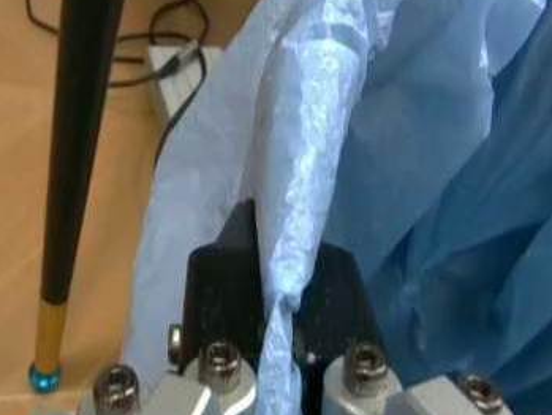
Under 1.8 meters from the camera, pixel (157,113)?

Yes

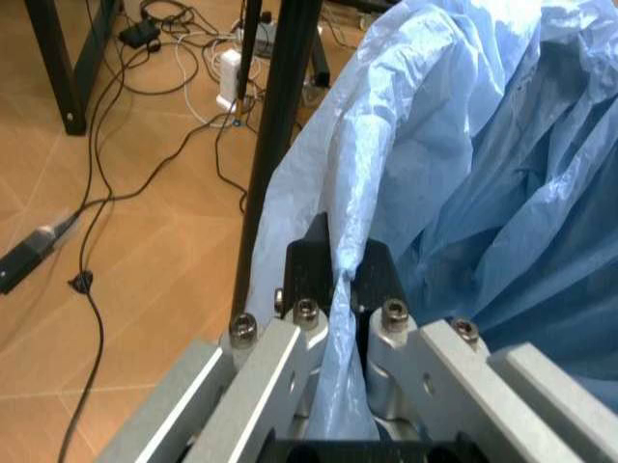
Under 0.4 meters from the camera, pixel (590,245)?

Yes

